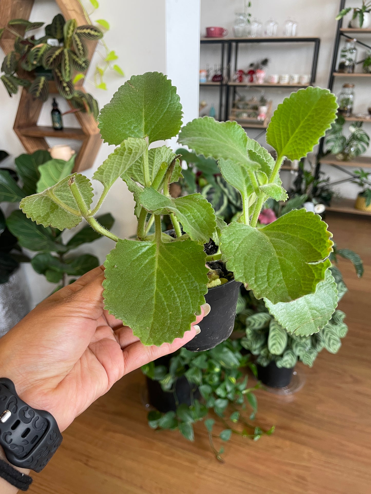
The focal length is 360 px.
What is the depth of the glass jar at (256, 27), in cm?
395.9
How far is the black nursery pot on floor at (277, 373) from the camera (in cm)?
157.3
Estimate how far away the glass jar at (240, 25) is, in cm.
395.7
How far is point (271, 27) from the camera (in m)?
3.93
